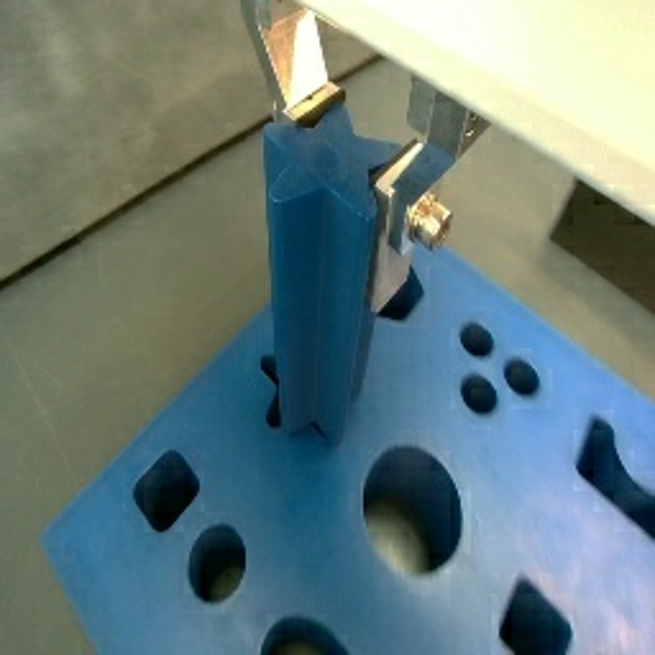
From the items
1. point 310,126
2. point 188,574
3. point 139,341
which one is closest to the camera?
point 310,126

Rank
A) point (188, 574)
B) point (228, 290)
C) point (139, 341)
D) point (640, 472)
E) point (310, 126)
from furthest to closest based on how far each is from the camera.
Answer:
point (228, 290)
point (139, 341)
point (640, 472)
point (188, 574)
point (310, 126)

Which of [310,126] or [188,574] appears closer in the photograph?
[310,126]

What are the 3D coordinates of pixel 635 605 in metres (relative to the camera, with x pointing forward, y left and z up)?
(0.157, -0.125, -0.081)

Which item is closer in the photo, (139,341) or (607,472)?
(607,472)

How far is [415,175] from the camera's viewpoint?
0.377ft

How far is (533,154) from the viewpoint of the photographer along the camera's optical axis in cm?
38.7

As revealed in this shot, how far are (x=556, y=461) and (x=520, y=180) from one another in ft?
0.81

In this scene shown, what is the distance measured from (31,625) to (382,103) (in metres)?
0.41

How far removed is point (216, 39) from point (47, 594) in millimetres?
328

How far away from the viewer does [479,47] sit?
0.242 ft

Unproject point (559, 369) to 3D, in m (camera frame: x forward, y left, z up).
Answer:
(0.209, -0.126, -0.016)

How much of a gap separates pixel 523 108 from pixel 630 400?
0.19 meters

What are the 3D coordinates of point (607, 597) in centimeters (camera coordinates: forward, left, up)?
(15.8, -11.5, -8.0)

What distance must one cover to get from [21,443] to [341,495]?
0.607 feet

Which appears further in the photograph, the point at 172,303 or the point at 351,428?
the point at 172,303

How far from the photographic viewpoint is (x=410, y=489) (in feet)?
0.67

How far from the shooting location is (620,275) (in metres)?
0.30

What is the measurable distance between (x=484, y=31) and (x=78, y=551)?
0.623 feet

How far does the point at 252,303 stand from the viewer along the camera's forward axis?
28.1cm

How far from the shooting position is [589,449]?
0.671 ft

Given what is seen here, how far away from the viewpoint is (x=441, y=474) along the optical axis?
0.604 ft

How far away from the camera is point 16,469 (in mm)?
217
